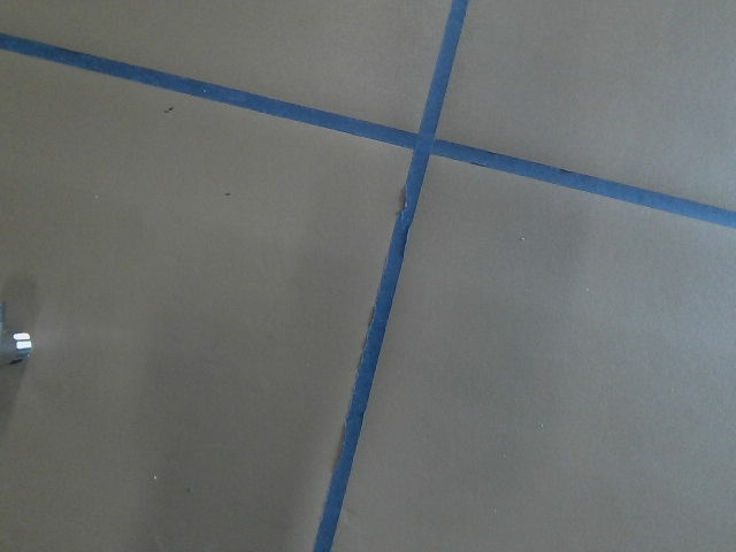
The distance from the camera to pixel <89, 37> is 34 centimeters.
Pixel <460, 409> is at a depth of 32 centimeters.
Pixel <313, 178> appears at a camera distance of 33 centimeters.
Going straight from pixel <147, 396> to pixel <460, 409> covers 19 centimeters.
